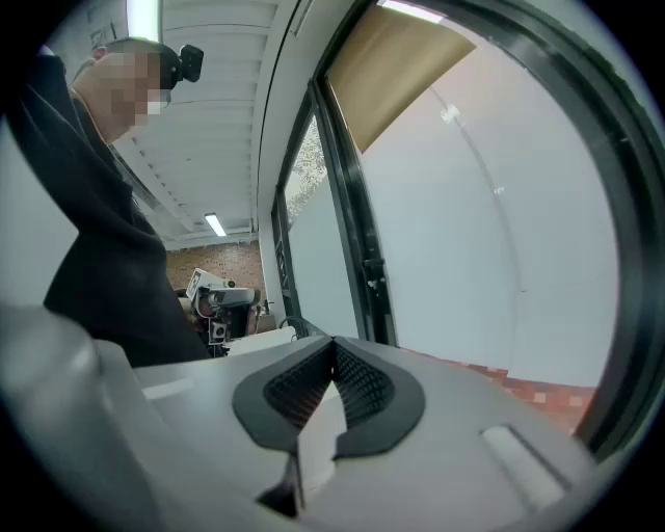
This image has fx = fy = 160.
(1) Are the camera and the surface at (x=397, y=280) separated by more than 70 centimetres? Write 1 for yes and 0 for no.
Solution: 0
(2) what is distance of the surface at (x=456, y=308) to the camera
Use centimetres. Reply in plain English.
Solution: From where the picture was taken, the surface at (x=456, y=308) is about 35.9 centimetres away.
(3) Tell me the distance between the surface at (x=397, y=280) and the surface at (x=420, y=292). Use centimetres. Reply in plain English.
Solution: From the surface at (x=397, y=280) to the surface at (x=420, y=292) it is 9.8 centimetres.
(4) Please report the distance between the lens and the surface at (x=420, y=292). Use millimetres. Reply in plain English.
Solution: Looking through the camera, the surface at (x=420, y=292) is about 465 millimetres away.
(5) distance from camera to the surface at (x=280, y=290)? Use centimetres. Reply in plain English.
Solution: The distance between the lens and the surface at (x=280, y=290) is 305.3 centimetres.
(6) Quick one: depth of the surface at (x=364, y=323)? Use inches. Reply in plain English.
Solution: The estimated depth of the surface at (x=364, y=323) from the camera is 26.1 inches.
